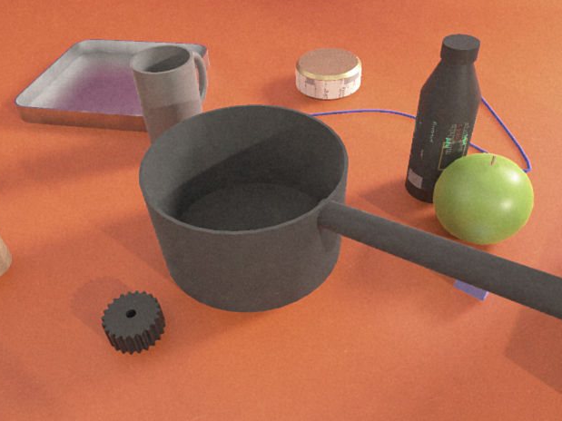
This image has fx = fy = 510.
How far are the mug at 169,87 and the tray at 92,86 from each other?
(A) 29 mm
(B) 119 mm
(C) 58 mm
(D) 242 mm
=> (D)
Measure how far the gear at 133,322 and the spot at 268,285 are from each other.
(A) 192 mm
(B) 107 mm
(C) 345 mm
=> (B)
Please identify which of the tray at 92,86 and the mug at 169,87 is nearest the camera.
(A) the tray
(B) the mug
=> (B)
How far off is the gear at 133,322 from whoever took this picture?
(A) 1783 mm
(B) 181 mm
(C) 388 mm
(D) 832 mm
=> (C)
